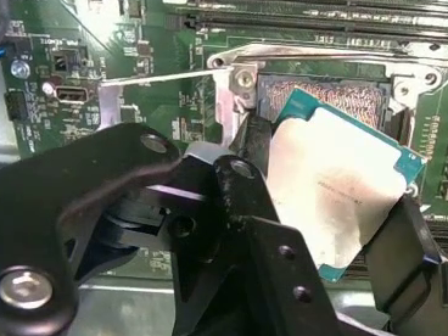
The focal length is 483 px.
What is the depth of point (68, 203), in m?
0.077
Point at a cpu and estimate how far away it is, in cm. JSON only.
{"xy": [340, 189], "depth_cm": 14.3}
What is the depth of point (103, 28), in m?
0.206
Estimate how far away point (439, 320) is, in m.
0.105
